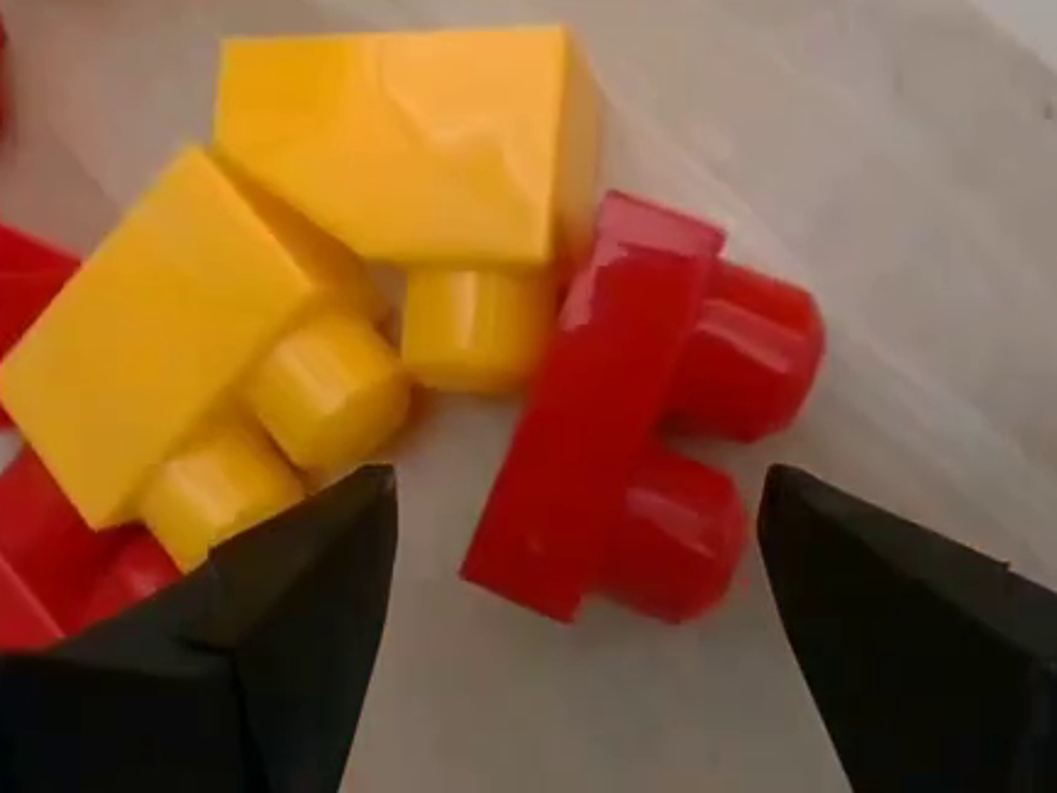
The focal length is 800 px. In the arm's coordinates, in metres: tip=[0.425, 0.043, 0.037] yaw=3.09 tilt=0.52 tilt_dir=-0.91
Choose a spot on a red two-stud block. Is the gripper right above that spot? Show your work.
Red two-stud block: at (645, 437)
Going straight down, the gripper lands at: (612, 483)
Offset right in the image ≈ 0.005 m
Offset up in the image ≈ 0.007 m
Image right, in the arm's axes = (cos(yaw), sin(yaw)) = (cos(3.09), sin(3.09)) = (-0.999, 0.052)
Image up, in the arm's axes = (-sin(yaw), cos(yaw)) = (-0.052, -0.999)
Move = offset right * image right + offset up * image up = 0.005 * (-0.999, 0.052) + 0.007 * (-0.052, -0.999) = (-0.005, -0.007) m
Target = tip + move = (0.425, 0.043) + (-0.005, -0.007) = (0.420, 0.036) m
Length of the move = sqrt((-0.005)^2 + (-0.007)^2) = 0.009 m
Lined up (within 0.02 m)? 0.009 < 0.02, so yes
